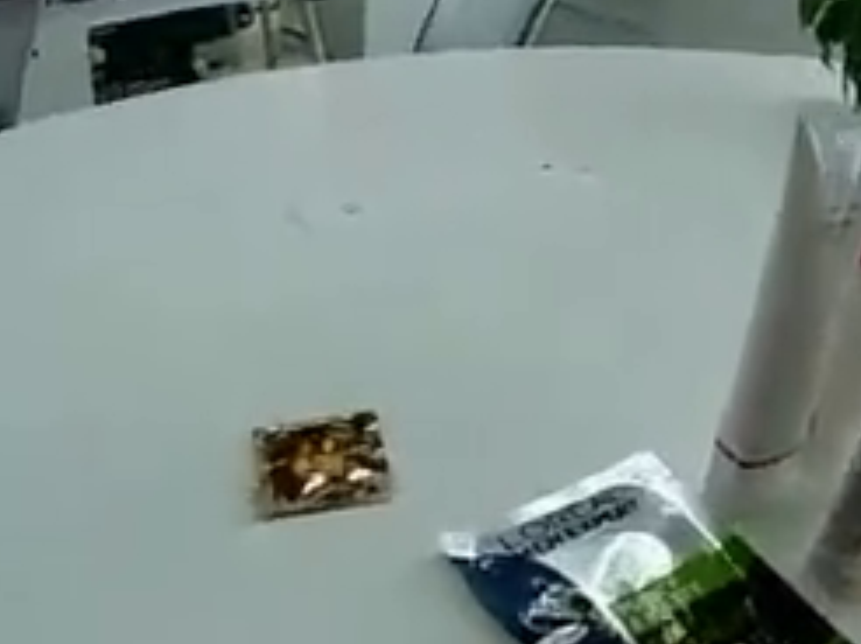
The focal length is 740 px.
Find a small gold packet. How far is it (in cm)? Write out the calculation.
Position in the image: (313, 463)
Endpoints: (255, 475), (386, 453)
Span in pixels = sqrt((386 - 255)**2 + (475 - 453)**2) = 133 px
Physical span ~ 6.4 cm
Distance from the camera = focal length * physical span / span in pixels = 740 * 6.4 / 133 = 35.6 cm
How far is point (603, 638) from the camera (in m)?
0.273
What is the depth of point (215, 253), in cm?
50.7
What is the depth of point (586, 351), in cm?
43.3
